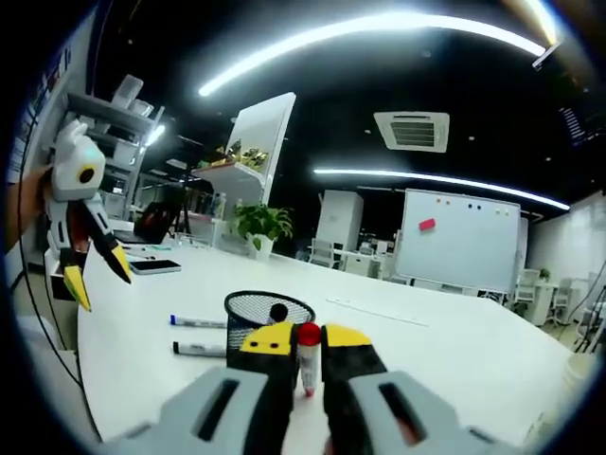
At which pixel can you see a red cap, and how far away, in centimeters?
(309,334), 10.1 centimeters

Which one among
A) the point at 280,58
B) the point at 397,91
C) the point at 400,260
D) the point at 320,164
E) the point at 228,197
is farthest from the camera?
the point at 320,164

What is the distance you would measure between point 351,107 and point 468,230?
89.52 inches

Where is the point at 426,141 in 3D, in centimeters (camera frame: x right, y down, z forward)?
(161.7, -121.7, 229.3)

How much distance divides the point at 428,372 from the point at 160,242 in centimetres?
104.4

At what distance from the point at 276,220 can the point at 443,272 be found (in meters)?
1.074

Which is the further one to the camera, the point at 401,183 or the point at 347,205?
the point at 347,205

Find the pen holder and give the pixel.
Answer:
[266, 316]

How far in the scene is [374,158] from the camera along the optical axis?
3818 millimetres

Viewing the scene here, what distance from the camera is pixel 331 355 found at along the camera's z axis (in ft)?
0.225

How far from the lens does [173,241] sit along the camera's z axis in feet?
3.131

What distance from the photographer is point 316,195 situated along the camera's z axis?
6.387 metres

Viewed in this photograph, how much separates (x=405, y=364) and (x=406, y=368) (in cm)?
1.2

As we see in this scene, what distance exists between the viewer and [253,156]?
1.319 metres

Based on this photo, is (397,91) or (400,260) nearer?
(400,260)

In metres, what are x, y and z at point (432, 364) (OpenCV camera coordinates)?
(0.193, 0.219, 0.221)

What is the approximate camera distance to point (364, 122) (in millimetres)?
2705

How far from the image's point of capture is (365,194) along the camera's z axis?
619.3cm

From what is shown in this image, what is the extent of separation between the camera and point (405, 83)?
5.507 ft
